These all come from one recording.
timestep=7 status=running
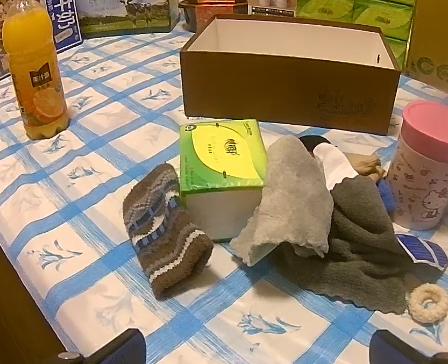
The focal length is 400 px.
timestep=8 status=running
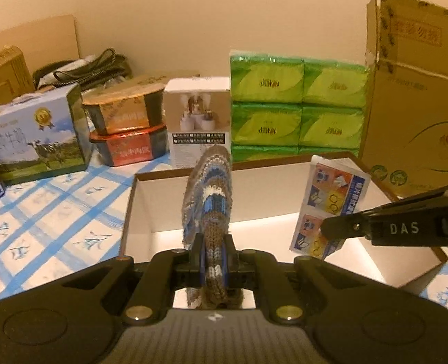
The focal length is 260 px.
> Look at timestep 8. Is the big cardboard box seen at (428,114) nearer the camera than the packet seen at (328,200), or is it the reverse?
the packet
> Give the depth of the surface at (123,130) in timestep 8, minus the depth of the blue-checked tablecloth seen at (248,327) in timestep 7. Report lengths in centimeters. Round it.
19 cm
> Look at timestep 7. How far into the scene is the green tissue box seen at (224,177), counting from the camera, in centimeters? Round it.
41 cm
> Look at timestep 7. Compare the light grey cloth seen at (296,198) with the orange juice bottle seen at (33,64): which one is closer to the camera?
the light grey cloth
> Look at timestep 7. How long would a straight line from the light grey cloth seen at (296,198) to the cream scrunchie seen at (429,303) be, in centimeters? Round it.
18 cm
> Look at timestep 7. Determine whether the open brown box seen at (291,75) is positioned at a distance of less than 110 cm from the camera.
yes
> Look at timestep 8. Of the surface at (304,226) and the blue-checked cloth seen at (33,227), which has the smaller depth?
the surface at (304,226)
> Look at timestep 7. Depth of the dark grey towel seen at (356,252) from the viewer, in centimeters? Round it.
40 cm
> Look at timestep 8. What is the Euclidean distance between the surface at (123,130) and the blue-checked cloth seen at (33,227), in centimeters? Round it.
30 cm
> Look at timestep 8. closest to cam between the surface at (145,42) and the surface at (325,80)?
the surface at (325,80)
